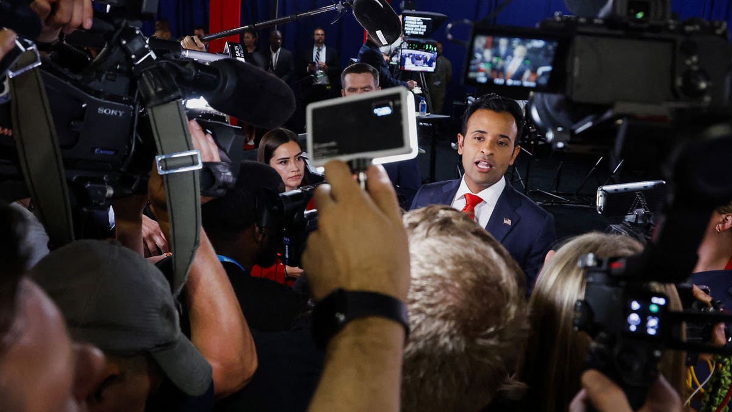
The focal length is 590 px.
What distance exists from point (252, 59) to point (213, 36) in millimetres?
6270

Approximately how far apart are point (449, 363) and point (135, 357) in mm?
460

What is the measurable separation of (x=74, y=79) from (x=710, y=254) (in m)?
2.27

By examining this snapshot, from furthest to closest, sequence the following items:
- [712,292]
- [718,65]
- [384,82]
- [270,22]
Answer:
[384,82]
[270,22]
[712,292]
[718,65]

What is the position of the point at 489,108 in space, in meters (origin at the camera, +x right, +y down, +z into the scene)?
(0.53, -0.42, 2.53)

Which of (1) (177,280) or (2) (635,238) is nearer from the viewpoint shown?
(1) (177,280)

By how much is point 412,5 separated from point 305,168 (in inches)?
151

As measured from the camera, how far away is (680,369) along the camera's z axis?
1058mm

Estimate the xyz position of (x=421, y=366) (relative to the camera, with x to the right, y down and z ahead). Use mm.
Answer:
(81, 233, 857)

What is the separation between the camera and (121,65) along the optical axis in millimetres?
1089

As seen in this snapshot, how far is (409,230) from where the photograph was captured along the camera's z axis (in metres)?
1.04

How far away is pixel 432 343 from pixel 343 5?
3.41 meters

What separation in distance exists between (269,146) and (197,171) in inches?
81.1

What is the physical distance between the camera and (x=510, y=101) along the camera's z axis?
2586mm

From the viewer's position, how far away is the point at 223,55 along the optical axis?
138cm

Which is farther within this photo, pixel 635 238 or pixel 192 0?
pixel 192 0

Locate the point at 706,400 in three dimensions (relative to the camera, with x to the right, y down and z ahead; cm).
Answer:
(83, 47, 143)

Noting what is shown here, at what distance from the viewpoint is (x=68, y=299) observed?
81 centimetres

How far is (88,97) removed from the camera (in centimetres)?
103

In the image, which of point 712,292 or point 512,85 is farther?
point 712,292

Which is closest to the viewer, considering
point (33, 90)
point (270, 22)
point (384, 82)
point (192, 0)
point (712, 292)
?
point (33, 90)

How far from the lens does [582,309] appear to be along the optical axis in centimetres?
86

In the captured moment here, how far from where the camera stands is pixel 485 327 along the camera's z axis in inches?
34.4
